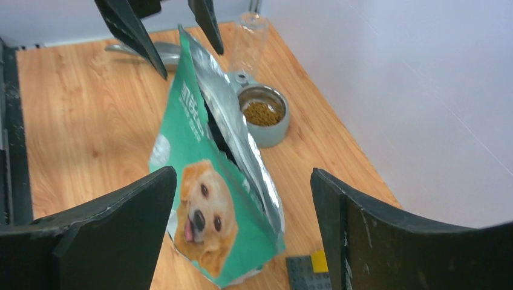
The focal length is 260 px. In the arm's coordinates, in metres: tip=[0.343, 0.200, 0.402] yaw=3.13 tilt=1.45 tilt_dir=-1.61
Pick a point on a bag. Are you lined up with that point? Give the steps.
Bag: pixel (227, 220)
Going straight down, the gripper lands at: (223, 223)
Error right in the picture ≈ 0.003 m
Error up in the picture ≈ 0.001 m
Picture right, in the arm's axes = (cos(yaw), sin(yaw)) = (cos(3.13), sin(3.13)) = (-1.000, 0.012)
Picture up, in the arm's axes = (-sin(yaw), cos(yaw)) = (-0.012, -1.000)
Move = error right × picture right + error up × picture up = 0.003 × (-1.000, 0.012) + 0.001 × (-0.012, -1.000) = (-0.003, -0.001) m
Goal = tip + move = (0.343, 0.200) + (-0.003, -0.001) = (0.340, 0.199) m
Length of the move = √((-0.003)² + (-0.001)²) = 0.003 m
Lined up (within 0.02 m)? 0.003 < 0.02, so yes
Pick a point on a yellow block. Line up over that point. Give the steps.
Yellow block: pixel (319, 264)
Going straight down, the gripper lands at: (223, 223)
Error right in the picture ≈ 0.202 m
Error up in the picture ≈ 0.003 m
Picture right, in the arm's axes = (cos(yaw), sin(yaw)) = (cos(3.13), sin(3.13)) = (-1.000, 0.012)
Picture up, in the arm's axes = (-sin(yaw), cos(yaw)) = (-0.012, -1.000)
Move = error right × picture right + error up × picture up = 0.202 × (-1.000, 0.012) + 0.003 × (-0.012, -1.000) = (-0.202, -0.001) m
Goal = tip + move = (0.343, 0.200) + (-0.202, -0.001) = (0.141, 0.199) m
Length of the move = √((-0.202)² + (-0.001)²) = 0.202 m
Lined up before moving (within 0.02 m)? 0.202 ≥ 0.02, so no
